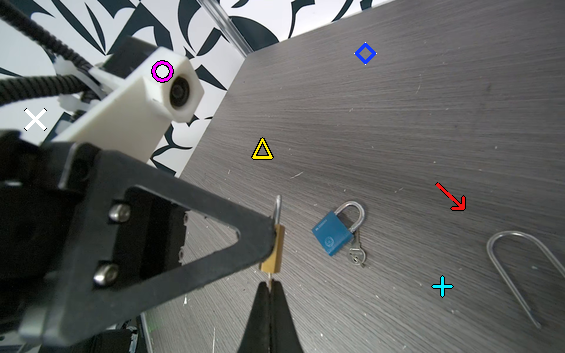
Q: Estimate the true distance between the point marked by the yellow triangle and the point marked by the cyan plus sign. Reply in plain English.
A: My estimate is 12.7 inches.
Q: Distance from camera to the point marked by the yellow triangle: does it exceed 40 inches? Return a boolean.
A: false
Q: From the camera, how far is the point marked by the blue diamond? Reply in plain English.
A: The camera is 13.2 inches from the point marked by the blue diamond.
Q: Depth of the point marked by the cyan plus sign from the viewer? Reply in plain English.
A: The point marked by the cyan plus sign sits about 6.5 inches away.
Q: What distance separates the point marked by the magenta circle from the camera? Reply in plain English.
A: Maybe 4.4 inches.
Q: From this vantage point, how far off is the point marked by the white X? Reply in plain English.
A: Estimated at 17.9 inches.
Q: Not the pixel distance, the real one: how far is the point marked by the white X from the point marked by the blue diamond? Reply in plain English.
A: roughly 28.1 inches
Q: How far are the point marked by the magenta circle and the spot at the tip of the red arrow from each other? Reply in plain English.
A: It comes to 10.1 inches.
